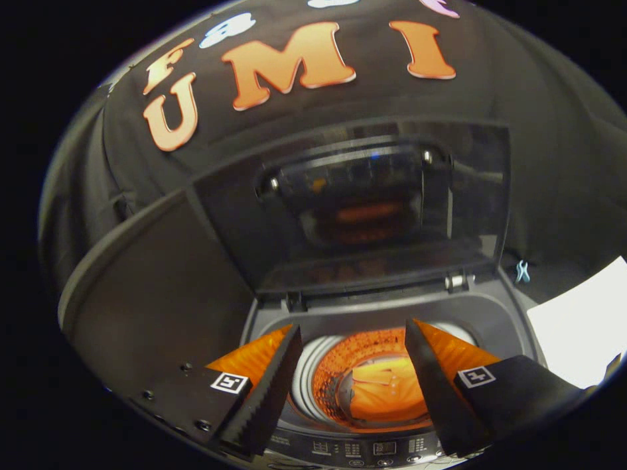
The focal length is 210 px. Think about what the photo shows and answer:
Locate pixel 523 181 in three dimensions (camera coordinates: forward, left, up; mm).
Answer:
(494, -796, 254)

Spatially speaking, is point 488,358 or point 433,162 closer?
point 488,358

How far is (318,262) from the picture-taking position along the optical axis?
0.324 meters

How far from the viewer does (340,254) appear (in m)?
0.315

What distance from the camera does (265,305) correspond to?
0.356 metres

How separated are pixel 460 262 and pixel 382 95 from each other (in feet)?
1.785

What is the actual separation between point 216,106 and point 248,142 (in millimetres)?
210

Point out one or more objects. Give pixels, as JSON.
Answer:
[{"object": "washing machine", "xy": [504, 321]}]

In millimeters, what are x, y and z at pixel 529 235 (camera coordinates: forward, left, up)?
(620, -1021, 5)

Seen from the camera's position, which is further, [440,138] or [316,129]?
[316,129]

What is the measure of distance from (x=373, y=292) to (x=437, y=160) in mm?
237

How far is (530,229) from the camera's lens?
1.982 feet

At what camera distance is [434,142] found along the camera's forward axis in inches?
7.95

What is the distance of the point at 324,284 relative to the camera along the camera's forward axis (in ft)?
1.070

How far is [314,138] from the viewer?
22.7 centimetres

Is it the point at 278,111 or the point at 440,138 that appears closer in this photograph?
the point at 440,138

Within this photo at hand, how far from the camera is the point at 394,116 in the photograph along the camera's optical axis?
1.603ft

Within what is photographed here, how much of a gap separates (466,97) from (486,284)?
2.090 ft
